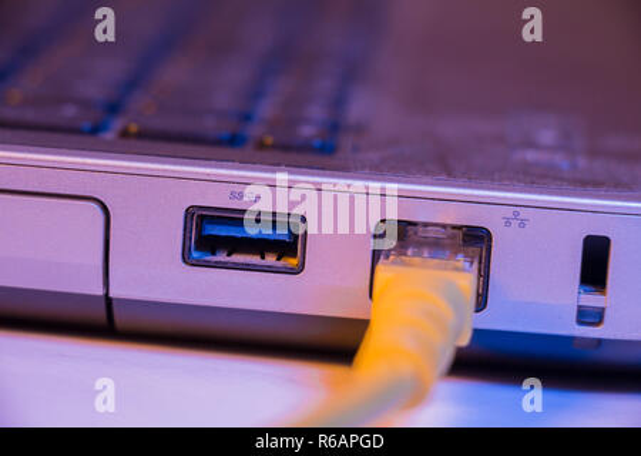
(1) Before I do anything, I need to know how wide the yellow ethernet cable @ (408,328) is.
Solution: roughly 1.0 centimetres
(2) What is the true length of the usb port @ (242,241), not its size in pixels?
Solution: roughly 1.5 centimetres
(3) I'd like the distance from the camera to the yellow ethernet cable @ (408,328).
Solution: roughly 12.8 centimetres
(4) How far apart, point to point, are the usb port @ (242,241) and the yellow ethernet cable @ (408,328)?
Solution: roughly 3.4 centimetres
